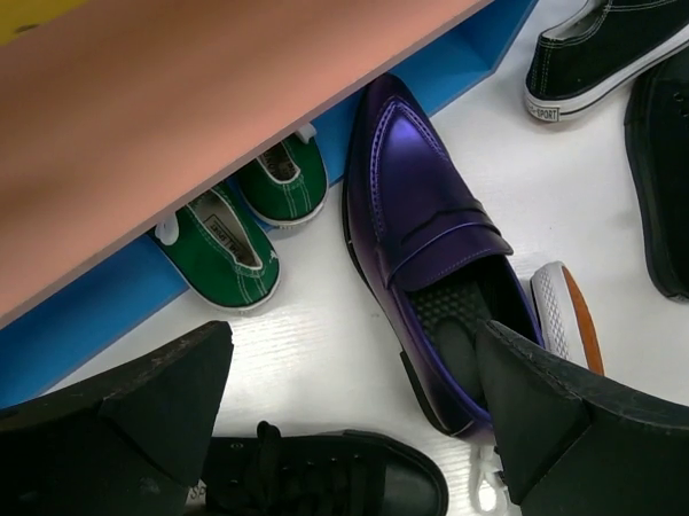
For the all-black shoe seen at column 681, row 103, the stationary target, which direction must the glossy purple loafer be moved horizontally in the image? right
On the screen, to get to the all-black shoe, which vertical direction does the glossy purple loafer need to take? up
